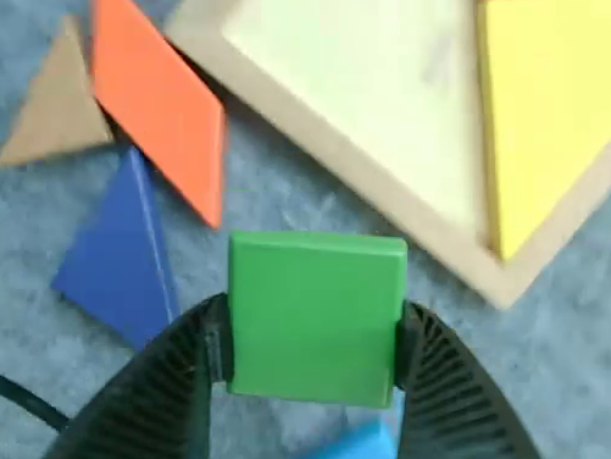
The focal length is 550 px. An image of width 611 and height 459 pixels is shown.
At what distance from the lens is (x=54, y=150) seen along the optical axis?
15.2 cm

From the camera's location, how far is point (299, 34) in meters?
0.148

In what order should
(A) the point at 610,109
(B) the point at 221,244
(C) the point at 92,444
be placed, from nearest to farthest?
(C) the point at 92,444 < (A) the point at 610,109 < (B) the point at 221,244

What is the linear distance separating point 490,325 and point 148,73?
12.0 centimetres

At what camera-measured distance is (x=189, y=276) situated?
0.165m

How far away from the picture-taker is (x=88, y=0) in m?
0.153

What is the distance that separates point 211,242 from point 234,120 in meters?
0.036

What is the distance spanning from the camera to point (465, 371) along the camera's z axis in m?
0.099

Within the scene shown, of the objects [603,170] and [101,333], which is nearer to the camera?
[603,170]

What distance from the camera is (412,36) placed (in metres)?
0.147

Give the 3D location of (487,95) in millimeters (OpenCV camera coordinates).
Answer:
(48, -35, 145)

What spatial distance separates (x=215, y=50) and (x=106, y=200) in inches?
2.01

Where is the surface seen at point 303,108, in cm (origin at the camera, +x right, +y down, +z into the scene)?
(-0.1, -3.3, 14.7)

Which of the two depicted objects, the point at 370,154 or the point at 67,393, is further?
the point at 67,393

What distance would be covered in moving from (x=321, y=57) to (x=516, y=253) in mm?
75

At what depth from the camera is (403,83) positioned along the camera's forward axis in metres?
0.149

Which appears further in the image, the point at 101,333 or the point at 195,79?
the point at 101,333

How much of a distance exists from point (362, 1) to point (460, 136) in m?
0.045

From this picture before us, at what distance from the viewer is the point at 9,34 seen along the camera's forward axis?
0.156 metres

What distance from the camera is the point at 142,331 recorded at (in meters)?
0.160

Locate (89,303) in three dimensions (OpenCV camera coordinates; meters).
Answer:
(-0.061, 0.021, 0.159)

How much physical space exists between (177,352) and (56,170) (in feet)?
0.286

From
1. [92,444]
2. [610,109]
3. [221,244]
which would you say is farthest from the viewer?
[221,244]
